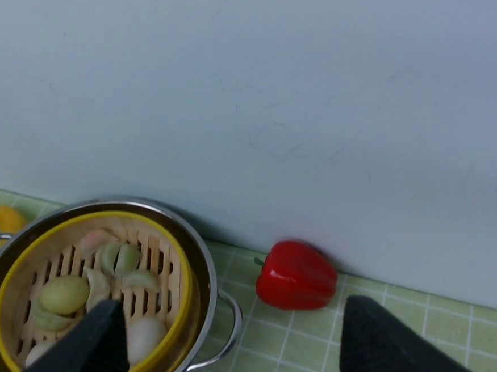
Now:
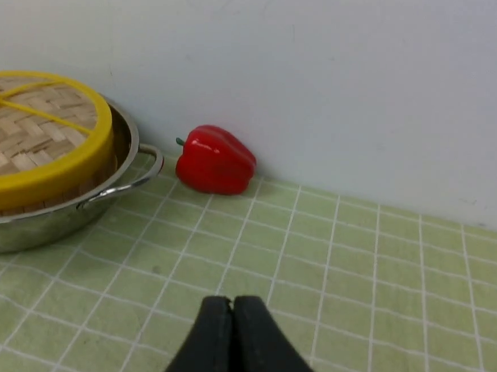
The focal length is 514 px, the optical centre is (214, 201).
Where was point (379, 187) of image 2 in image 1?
[472, 291]
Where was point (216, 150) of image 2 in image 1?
[294, 280]
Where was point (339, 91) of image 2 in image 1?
[424, 223]
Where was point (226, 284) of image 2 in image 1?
out of view
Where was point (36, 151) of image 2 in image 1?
hidden
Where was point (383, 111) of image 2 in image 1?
[474, 241]
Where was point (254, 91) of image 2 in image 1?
[329, 215]
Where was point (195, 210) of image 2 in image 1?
[278, 332]
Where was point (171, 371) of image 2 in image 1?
on the gripper
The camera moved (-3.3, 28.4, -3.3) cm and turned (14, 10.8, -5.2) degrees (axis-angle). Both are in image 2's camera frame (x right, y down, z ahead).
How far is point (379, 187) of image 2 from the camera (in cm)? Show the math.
Same point in image 1: (472, 291)
Lens distortion: small
Corrected for the turn = (472, 291) rotated by (-14, -10.8, 5.2) degrees = (360, 437)
Shift in y = 437 − 187 = 250 px
Pixels from centre = 437 − 201 = 236 px
Depth = (focal length × move down − pixels from centre × move ahead) ÷ shift = (514 × 28.4 − 236 × (-3.3)) ÷ 250 = (14597.6 − (-778.8)) ÷ 250 = 15376.4 ÷ 250 = 61.5 cm
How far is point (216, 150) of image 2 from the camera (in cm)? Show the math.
Same point in image 1: (294, 280)
Lens distortion: small
Corrected for the turn = (294, 280) rotated by (-14, -10.8, 5.2) degrees = (184, 418)
Shift in y = 418 − 150 = 268 px
Pixels from centre = 418 − 201 = 217 px
Depth = (focal length × move down − pixels from centre × move ahead) ÷ shift = (514 × 28.4 − 217 × (-3.3)) ÷ 268 = (14597.6 − (-716.1)) ÷ 268 = 15313.7 ÷ 268 = 57.1 cm
